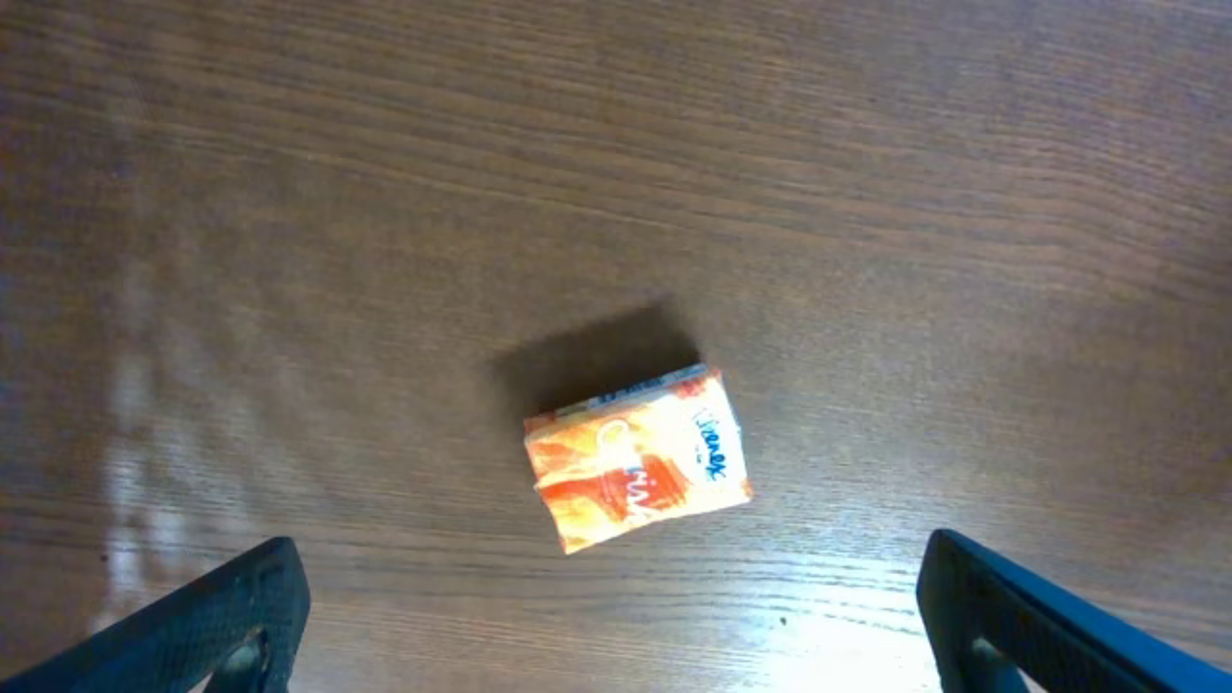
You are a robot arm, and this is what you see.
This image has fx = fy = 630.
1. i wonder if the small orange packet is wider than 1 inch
yes
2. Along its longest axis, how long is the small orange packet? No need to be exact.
The length of the small orange packet is about 3 inches.
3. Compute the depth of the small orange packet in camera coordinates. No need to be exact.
The small orange packet lies at roughly 9 inches from the camera.
